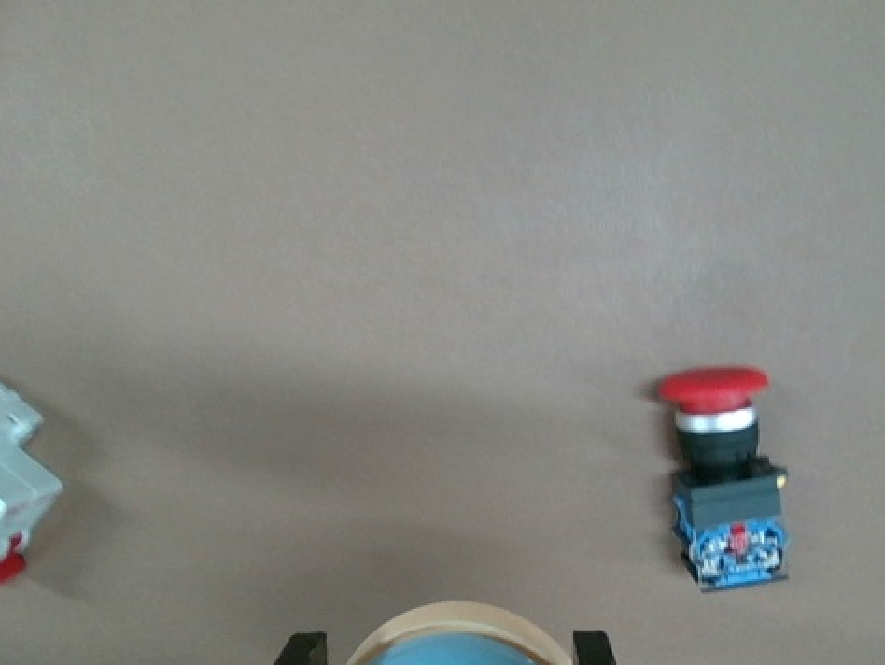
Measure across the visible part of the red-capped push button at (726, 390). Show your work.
Real span ≈ 3.6 cm
Endpoints: (659, 395), (766, 388)
Span in the image = √((766 − 659)² + (395 − 388)²) = 107 px
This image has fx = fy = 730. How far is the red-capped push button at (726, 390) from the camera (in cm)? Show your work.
Distance from the camera = focal length × real span / span in the image = 730 × 3.6 / 107 = 24.6 cm
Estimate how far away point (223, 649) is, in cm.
29.6
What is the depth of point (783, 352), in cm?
28.0
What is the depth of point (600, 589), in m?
0.292
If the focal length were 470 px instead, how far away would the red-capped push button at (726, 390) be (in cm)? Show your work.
Distance from the camera = focal length × real span / span in the image = 470 × 3.6 / 107 = 15.8 cm
